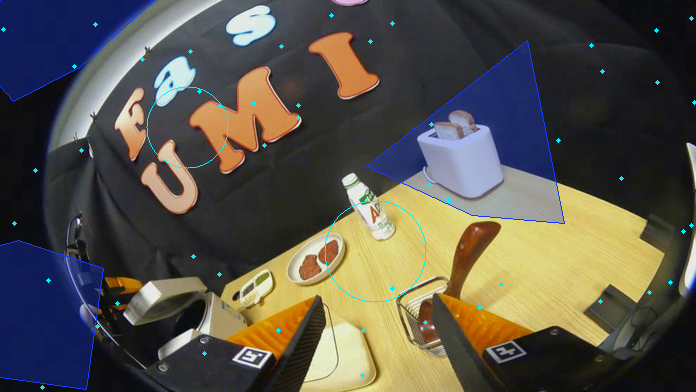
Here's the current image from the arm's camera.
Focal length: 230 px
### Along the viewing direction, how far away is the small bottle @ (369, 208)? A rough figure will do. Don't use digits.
fifty centimetres

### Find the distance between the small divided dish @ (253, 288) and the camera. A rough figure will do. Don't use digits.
sixty-two centimetres

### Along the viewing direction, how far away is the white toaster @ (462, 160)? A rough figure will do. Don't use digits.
forty-two centimetres

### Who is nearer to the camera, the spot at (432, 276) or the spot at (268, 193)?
the spot at (432, 276)

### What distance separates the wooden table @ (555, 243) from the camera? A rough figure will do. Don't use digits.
twenty-four centimetres

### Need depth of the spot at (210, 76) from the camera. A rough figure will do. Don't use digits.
fifty-eight centimetres

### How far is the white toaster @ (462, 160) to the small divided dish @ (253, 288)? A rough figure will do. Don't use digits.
seventy-one centimetres

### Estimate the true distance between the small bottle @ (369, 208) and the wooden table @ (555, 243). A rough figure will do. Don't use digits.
thirty-eight centimetres

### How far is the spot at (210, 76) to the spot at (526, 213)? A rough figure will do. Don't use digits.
one hundred two centimetres

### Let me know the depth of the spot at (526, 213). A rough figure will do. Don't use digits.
thirty-four centimetres

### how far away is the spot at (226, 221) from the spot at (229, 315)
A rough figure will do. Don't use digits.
forty-seven centimetres

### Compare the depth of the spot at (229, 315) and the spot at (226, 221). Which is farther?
the spot at (226, 221)

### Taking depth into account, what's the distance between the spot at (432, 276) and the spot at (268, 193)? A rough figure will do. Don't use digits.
sixty-three centimetres

